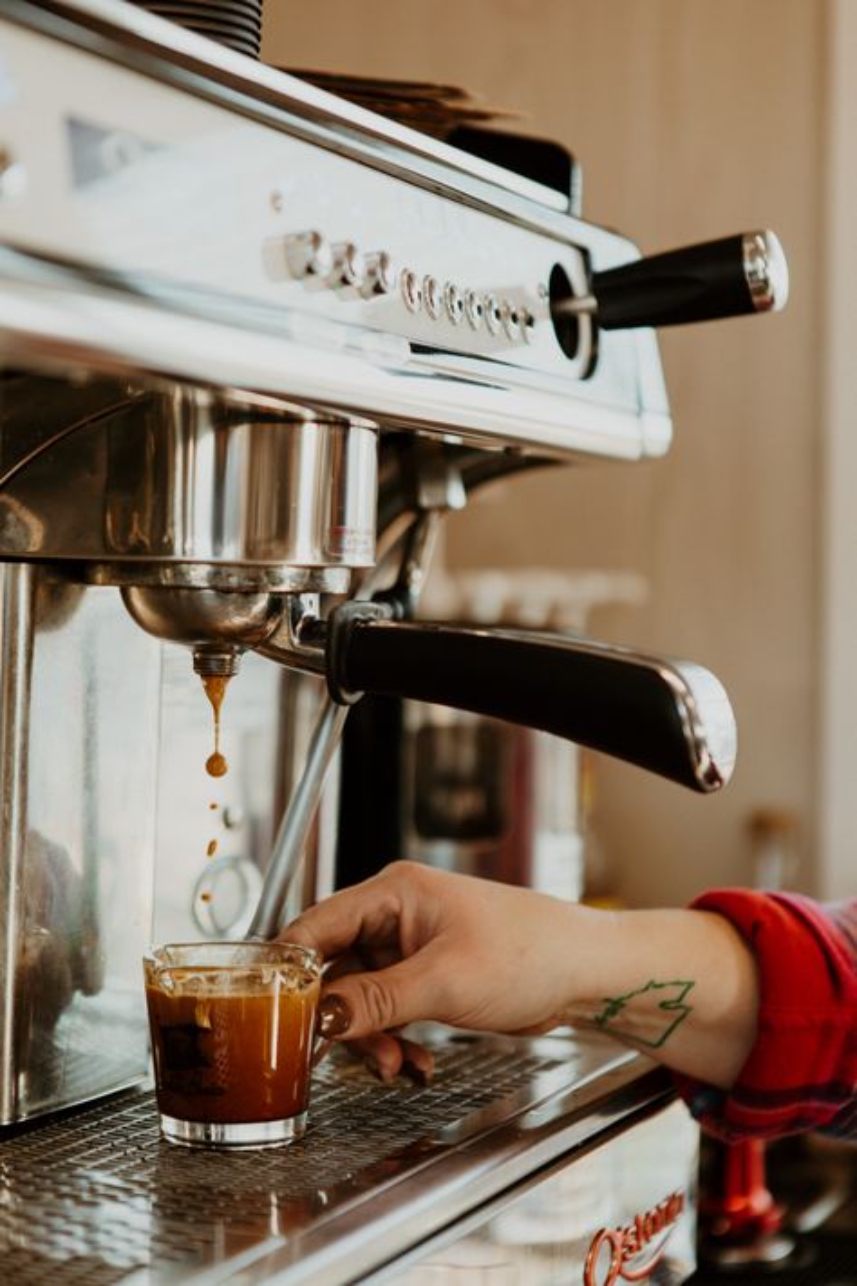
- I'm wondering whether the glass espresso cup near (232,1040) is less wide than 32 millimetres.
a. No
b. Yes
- a
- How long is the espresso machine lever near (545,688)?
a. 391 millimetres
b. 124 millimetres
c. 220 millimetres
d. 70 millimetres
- b
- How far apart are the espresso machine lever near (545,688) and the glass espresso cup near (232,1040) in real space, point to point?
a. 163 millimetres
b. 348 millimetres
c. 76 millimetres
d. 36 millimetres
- a
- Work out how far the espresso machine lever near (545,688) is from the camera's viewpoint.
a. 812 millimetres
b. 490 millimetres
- a
